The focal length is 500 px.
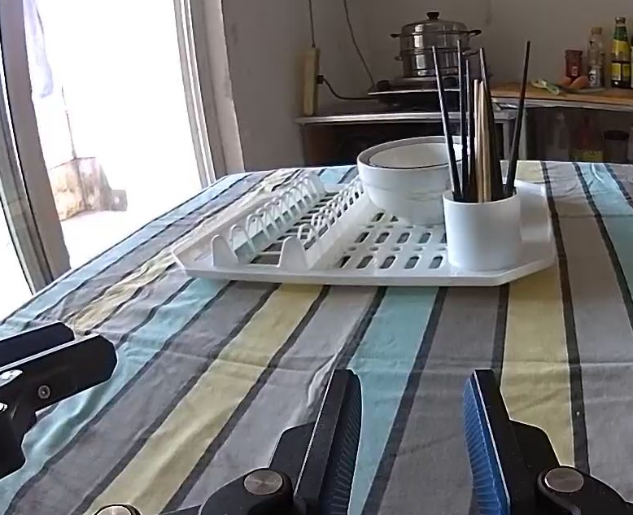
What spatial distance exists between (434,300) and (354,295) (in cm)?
6.9

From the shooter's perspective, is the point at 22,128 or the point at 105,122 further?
the point at 105,122

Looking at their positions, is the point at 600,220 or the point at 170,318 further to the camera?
the point at 600,220

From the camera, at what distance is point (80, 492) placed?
0.825 ft

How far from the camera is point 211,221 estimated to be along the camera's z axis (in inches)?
27.18

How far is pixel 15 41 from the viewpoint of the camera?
0.936m

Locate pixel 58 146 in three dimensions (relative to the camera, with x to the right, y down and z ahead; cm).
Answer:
(-205.5, -84.5, 350.7)

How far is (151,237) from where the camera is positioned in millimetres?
667

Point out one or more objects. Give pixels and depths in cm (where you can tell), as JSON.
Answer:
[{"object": "striped tablecloth", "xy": [575, 350], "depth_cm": 30.2}, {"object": "white cup", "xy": [483, 232], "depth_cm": 39.2}, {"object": "white dish rack tray", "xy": [266, 264]}]

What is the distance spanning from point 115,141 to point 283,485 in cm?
345.9

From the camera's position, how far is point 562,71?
1.526 meters

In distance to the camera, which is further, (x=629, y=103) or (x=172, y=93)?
(x=172, y=93)

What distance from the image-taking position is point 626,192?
21.83 inches

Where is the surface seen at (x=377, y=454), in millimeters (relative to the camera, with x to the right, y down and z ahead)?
(30, 106, 255)

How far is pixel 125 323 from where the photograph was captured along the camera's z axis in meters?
0.444

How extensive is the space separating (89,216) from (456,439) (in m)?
3.868

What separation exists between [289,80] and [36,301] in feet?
4.116

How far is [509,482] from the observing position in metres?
0.074
